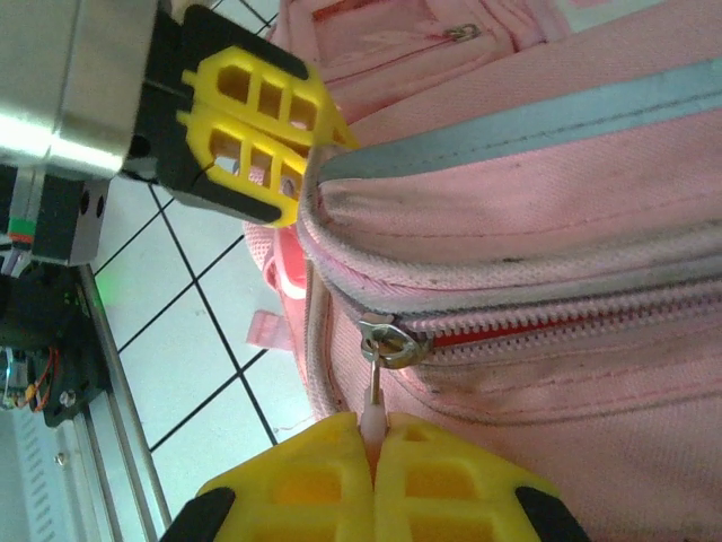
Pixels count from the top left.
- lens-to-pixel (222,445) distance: 12.5 inches
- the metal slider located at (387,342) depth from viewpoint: 3.9 inches
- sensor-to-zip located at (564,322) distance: 3.9 inches
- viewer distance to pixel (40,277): 17.9 inches
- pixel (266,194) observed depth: 5.4 inches
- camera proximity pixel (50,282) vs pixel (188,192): pixel (188,192)
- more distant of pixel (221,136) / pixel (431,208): pixel (221,136)
